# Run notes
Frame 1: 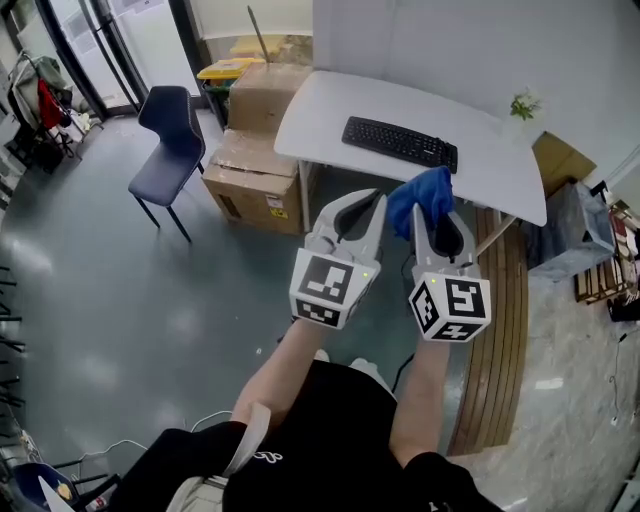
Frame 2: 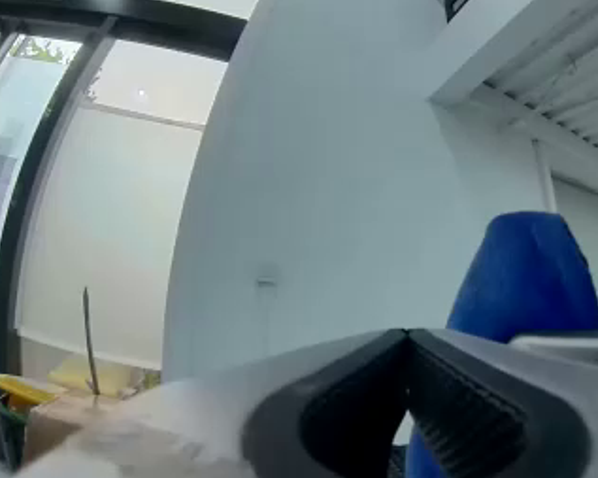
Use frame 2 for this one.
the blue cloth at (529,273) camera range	10cm
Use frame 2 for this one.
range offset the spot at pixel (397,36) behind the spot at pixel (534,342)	148cm
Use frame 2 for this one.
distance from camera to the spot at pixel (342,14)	151cm
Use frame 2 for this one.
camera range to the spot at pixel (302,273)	125cm
